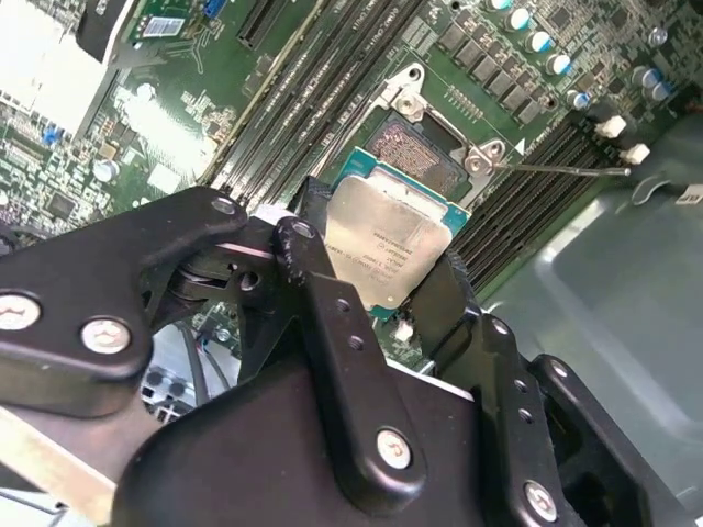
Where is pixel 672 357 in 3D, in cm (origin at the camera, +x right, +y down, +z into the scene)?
(12.1, 3.6, 16.1)

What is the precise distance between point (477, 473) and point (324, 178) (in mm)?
170

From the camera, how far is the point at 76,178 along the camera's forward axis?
0.722 feet

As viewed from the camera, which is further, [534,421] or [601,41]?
[601,41]

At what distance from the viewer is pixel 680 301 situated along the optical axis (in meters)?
0.17

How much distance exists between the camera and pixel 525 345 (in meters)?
0.22

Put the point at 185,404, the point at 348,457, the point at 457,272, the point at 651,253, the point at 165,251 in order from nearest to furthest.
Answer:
the point at 348,457, the point at 165,251, the point at 457,272, the point at 651,253, the point at 185,404

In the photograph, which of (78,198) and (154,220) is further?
(78,198)

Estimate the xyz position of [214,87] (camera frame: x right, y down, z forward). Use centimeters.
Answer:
(-6.3, -8.1, 20.3)

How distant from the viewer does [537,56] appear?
7.94 inches

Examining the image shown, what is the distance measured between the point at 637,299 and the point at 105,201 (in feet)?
0.85

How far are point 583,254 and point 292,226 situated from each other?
7.02 inches

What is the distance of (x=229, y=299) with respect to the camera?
0.349 ft

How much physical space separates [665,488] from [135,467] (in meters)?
0.10

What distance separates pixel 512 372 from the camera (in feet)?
0.33

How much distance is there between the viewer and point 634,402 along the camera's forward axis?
0.535 ft

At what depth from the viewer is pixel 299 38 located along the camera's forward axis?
0.19 metres

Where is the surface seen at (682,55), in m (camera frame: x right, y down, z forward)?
(0.158, -0.097, 0.205)

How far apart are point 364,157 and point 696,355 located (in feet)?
0.46

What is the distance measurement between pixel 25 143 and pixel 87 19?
11.5 cm

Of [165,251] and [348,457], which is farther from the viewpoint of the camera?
[165,251]

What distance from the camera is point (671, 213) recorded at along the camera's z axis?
0.648ft

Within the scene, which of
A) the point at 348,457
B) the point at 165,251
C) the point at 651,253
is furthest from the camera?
the point at 651,253
